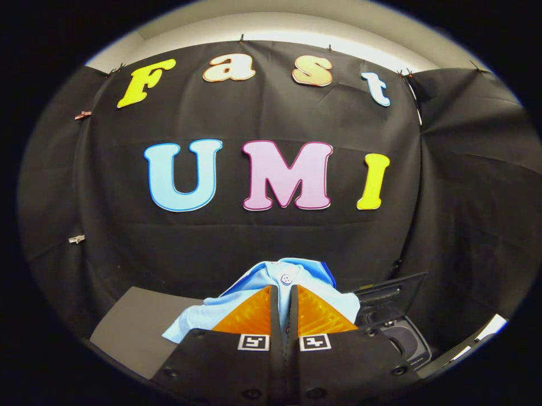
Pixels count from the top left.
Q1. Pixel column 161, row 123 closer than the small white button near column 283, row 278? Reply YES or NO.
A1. NO

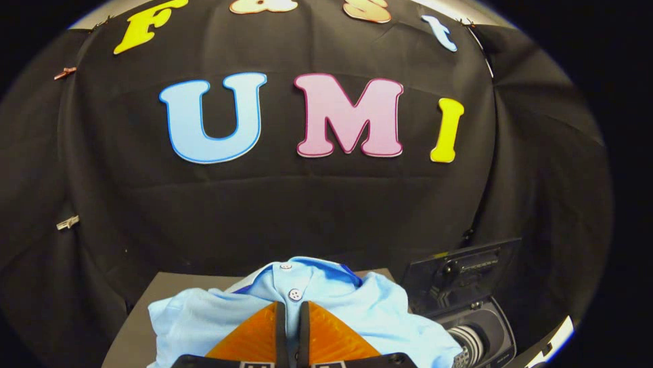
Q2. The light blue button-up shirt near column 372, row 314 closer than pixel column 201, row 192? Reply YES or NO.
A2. YES

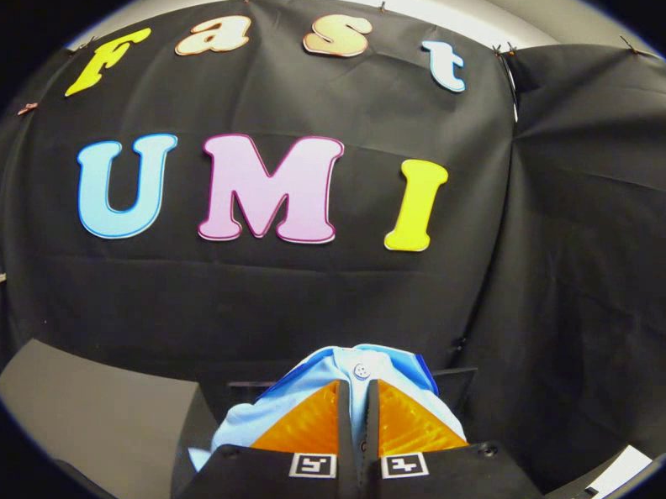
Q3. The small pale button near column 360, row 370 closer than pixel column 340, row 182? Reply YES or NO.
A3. YES

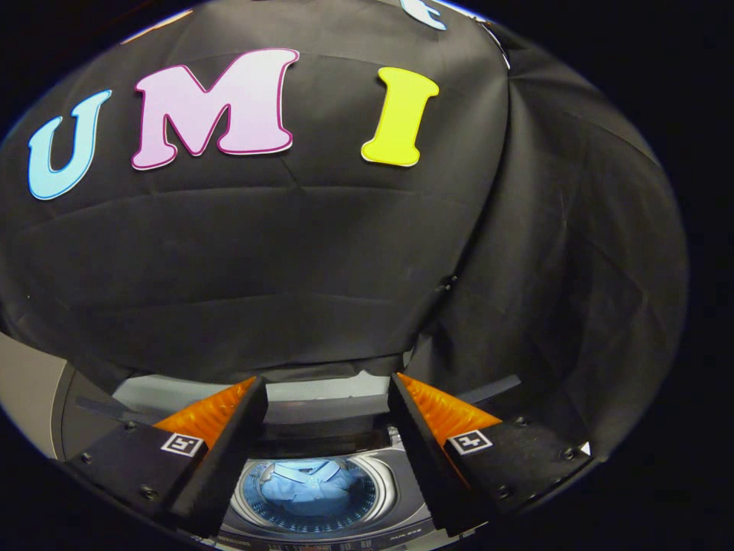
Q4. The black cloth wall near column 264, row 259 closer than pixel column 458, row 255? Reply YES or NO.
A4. YES

